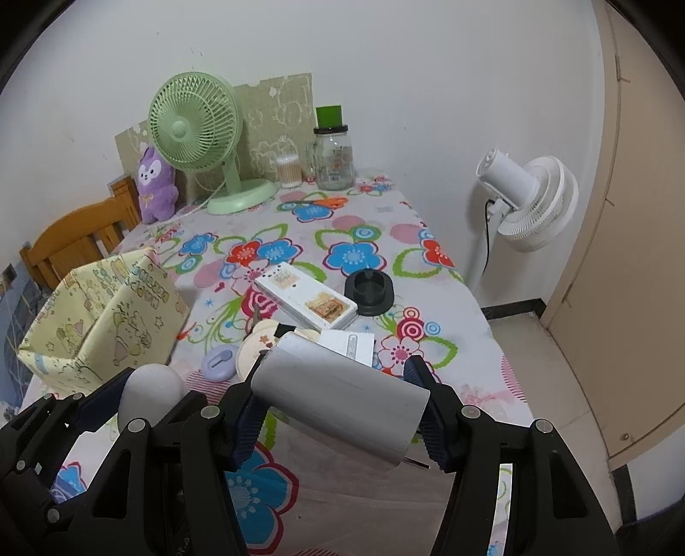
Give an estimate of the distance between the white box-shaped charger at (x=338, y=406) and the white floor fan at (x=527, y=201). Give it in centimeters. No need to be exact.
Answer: 70 cm
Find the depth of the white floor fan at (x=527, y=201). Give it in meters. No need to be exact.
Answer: 0.52 m
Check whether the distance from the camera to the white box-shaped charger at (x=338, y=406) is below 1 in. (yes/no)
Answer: No
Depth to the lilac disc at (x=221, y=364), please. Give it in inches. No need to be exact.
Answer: 9 in
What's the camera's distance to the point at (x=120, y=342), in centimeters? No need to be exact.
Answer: 16 cm
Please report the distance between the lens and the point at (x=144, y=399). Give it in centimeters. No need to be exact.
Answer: 11 cm
